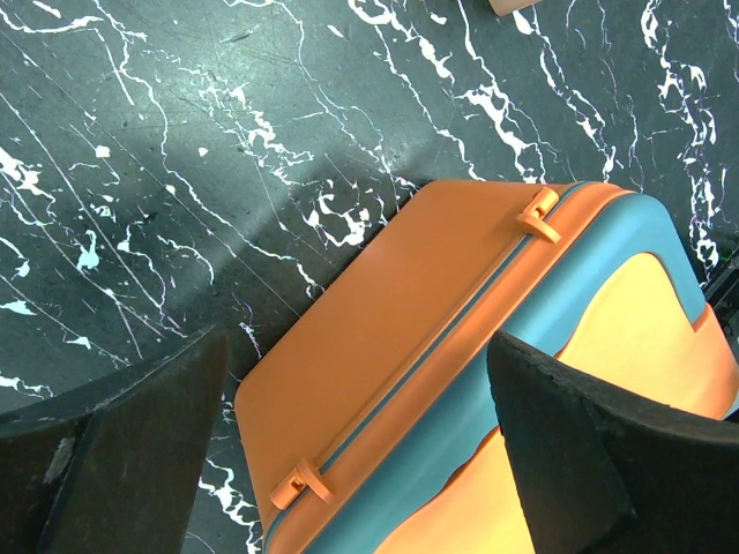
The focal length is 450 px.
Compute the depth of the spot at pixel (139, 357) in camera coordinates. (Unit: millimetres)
Roughly 259 mm.

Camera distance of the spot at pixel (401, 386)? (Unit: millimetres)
The camera is 176 mm from the spot at pixel (401, 386).

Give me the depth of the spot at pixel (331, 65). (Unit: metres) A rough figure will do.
0.26 m from the camera.

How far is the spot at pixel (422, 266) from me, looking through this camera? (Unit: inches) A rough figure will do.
9 in.

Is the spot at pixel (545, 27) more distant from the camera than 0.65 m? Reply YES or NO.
NO

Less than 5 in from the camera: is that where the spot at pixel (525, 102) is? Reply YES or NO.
NO

